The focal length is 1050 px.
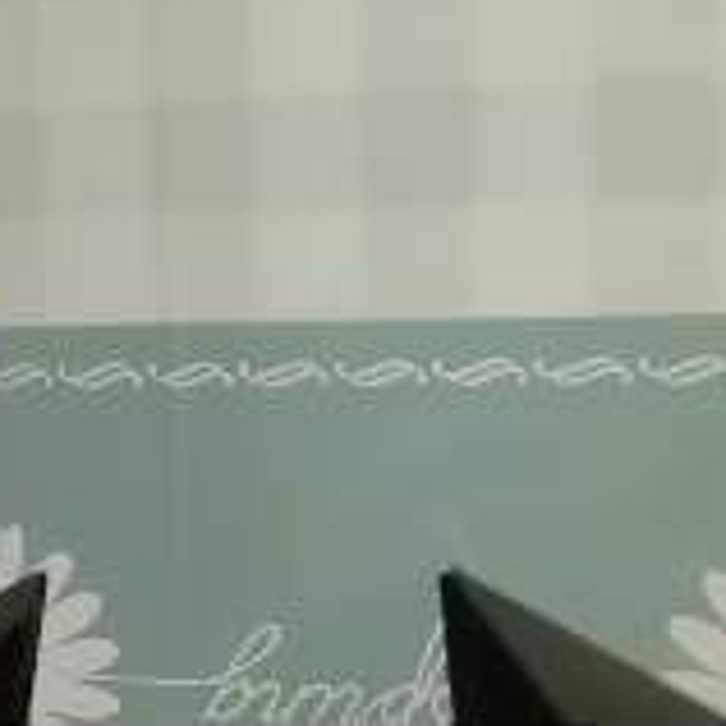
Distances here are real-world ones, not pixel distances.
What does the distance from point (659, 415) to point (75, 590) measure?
232 mm

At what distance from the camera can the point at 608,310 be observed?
395 millimetres

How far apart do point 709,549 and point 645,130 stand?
0.493ft

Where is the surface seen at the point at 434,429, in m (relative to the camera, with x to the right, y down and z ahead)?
(0.026, 0.025, 0.400)

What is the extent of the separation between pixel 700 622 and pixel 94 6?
32.1cm

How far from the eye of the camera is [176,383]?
0.409 m

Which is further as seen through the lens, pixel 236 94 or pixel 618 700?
pixel 236 94

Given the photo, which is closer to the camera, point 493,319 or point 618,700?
point 618,700

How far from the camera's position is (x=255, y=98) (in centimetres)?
40.3

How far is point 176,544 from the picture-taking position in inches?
16.04

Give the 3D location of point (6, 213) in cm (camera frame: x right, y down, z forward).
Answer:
(-14.3, -6.1, 41.3)

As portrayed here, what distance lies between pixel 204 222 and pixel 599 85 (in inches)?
6.00

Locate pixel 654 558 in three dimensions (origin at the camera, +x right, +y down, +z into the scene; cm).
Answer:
(10.4, 7.0, 39.0)

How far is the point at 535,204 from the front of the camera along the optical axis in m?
0.397

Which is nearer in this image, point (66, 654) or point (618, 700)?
point (618, 700)

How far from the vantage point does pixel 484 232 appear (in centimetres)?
39.9

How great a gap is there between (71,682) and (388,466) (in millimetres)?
154

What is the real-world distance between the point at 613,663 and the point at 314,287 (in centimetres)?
26.5

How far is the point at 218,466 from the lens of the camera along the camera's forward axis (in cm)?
40.7

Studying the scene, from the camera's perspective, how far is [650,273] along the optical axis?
1.292 ft

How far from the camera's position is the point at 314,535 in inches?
15.84
